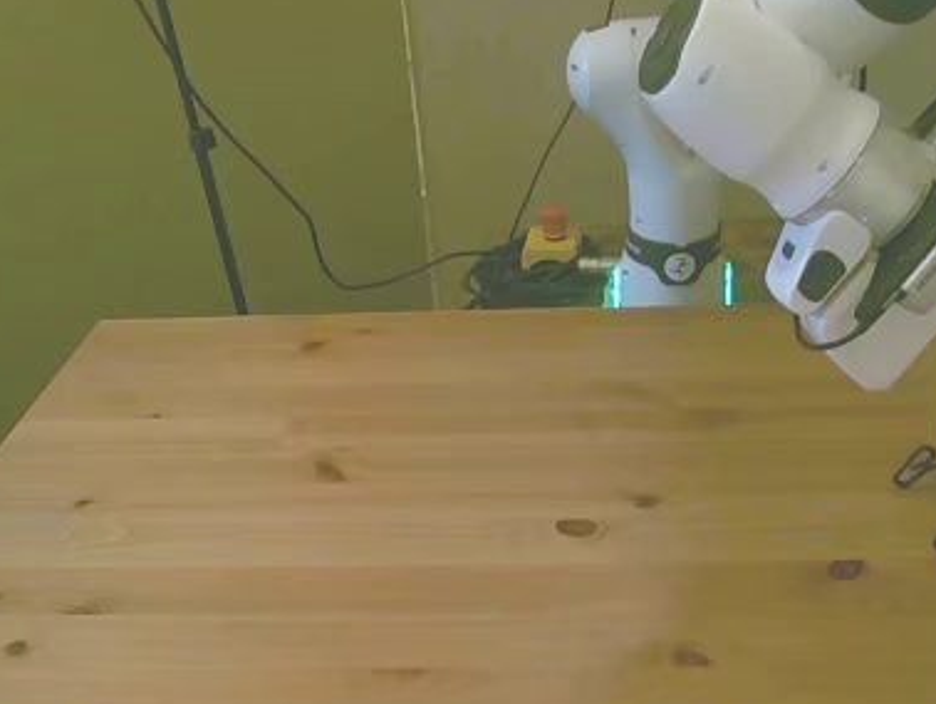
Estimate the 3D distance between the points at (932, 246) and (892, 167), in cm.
6.9
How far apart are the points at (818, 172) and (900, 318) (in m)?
0.118
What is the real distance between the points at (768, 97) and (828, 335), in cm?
15.6
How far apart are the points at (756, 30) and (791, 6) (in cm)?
4.9
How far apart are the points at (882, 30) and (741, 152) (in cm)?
11.1
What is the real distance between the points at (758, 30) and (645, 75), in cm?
6.9
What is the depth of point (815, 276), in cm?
59.6
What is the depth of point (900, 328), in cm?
62.1
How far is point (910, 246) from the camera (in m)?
0.606
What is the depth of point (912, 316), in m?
0.619
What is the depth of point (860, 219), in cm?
57.5
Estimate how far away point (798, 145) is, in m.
0.561
